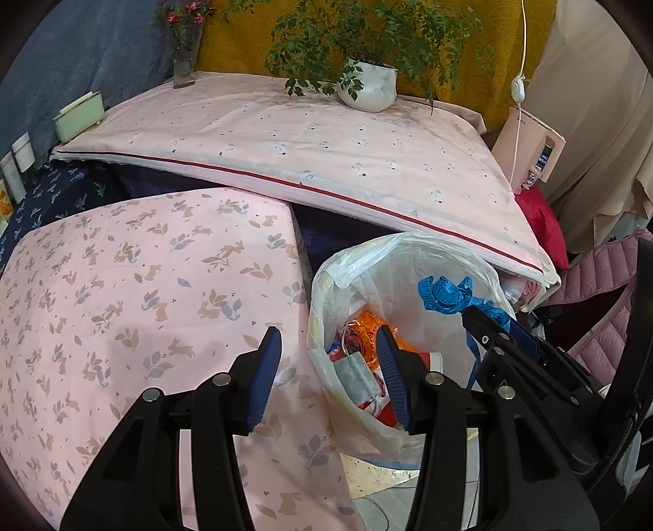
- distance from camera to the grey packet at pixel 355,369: 329 mm
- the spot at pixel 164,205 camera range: 314 mm
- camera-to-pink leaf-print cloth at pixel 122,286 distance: 226 mm
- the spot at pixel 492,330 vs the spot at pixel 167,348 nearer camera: the spot at pixel 492,330
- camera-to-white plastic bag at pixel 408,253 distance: 322 mm
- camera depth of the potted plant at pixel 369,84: 503 mm
